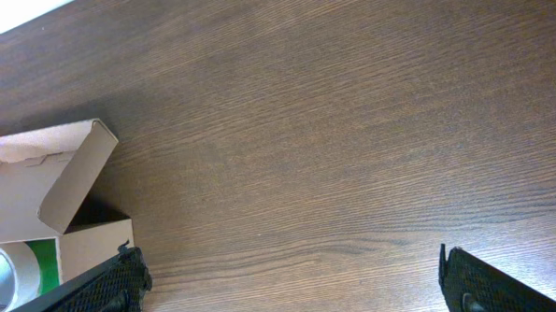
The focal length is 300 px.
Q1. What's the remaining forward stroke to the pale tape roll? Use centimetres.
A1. 20 cm

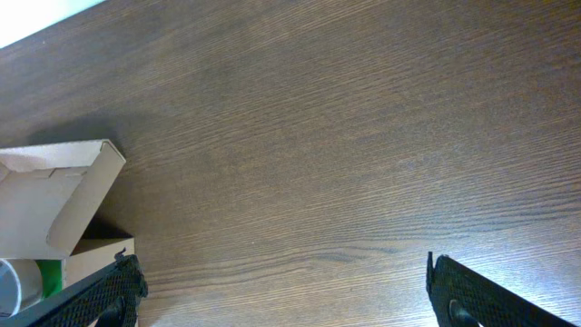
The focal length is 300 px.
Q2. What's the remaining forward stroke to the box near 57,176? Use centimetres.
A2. 27 cm

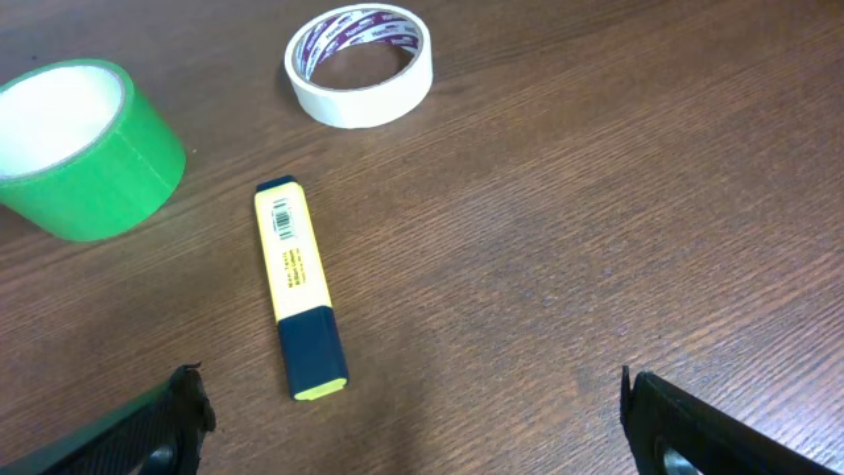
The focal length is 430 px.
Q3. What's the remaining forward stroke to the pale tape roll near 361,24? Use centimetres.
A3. 25 cm

